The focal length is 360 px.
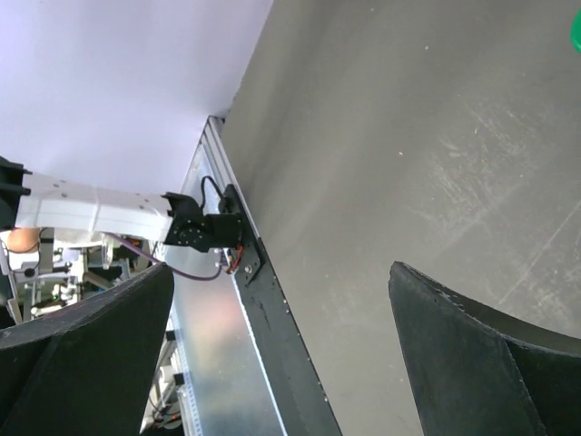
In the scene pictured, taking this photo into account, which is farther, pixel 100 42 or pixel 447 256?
pixel 100 42

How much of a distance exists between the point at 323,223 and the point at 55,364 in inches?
16.43

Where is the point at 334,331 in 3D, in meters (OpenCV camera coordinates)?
(0.056, 0.141, 0.454)

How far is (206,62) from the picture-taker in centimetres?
72.6

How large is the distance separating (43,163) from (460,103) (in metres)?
0.812

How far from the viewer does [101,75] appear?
671mm

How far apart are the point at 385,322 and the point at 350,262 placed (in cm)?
8.2

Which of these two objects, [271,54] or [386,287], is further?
[271,54]

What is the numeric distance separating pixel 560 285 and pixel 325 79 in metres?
0.361

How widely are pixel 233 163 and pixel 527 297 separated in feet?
1.819

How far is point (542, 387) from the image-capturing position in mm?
61

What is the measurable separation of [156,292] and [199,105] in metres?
0.743

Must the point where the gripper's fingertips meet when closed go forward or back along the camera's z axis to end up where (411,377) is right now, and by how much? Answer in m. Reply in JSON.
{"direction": "back", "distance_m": 0.026}

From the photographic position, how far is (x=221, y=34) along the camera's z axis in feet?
2.275

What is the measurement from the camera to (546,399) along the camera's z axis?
2.38 inches

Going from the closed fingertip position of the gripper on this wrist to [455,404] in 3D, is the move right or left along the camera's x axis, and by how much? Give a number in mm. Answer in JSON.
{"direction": "right", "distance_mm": 47}

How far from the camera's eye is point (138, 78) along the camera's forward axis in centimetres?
70.1

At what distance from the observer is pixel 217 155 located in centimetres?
77.1

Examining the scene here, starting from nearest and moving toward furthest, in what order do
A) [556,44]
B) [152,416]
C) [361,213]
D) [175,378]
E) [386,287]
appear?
[556,44]
[386,287]
[361,213]
[175,378]
[152,416]

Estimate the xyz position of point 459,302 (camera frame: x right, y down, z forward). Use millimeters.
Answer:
(48, 23, 100)

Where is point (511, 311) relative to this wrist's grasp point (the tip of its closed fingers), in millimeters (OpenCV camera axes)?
(181, 52, 134)

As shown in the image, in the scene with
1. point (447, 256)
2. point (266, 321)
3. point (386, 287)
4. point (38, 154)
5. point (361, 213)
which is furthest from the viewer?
point (38, 154)

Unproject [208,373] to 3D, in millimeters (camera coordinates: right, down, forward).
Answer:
(-182, 339, 786)

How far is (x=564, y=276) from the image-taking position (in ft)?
0.836

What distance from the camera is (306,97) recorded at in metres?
0.515

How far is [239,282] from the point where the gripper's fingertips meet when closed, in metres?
0.533

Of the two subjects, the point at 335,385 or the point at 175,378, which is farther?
the point at 175,378
